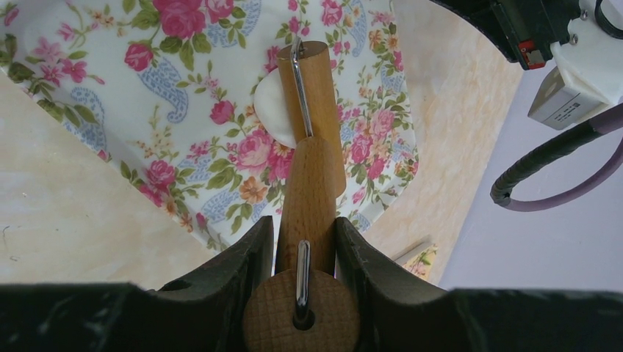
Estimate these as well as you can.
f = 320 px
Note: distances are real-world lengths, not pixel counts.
The vector from pixel (51, 64) to pixel (230, 199) has a length of 125 mm.
From the camera's viewpoint, the closer of pixel (14, 114) and pixel (128, 168) is pixel (14, 114).
Pixel (285, 328) is at a depth of 80 mm.
The z-distance from the camera to pixel (51, 64) is 138 mm.
In this image, pixel (230, 199) is behind pixel (78, 181) by roughly 64 mm.
The camera is separated from pixel (96, 252) by 186 mm.
The Euclidean distance from pixel (285, 328) to pixel (128, 168) measures 134 mm.
